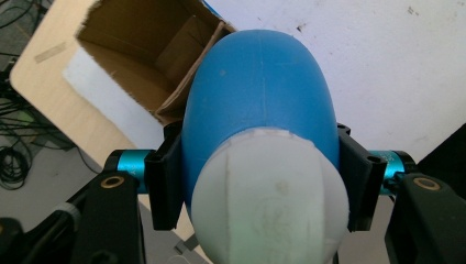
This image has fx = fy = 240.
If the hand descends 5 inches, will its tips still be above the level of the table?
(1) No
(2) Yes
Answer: (2)
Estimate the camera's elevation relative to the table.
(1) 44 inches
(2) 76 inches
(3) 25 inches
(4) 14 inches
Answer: (4)
